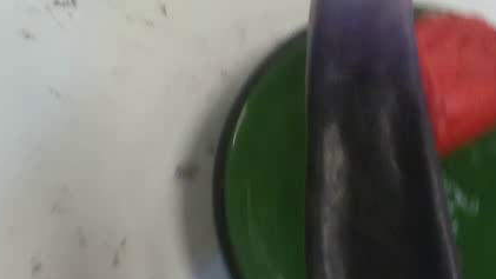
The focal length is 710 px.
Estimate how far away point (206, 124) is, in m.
0.358
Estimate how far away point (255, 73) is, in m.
0.354
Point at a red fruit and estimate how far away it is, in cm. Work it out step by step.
Position in the image: (467, 59)
Edges: (460, 17), (483, 134)
Apparent span = sqrt((483 - 460)^2 + (134 - 17)^2) = 119 px
Actual span ≈ 5.6 cm
Depth = focal length * actual span / apparent span = 710 * 5.6 / 119 = 33.4 cm
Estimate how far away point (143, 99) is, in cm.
35.3
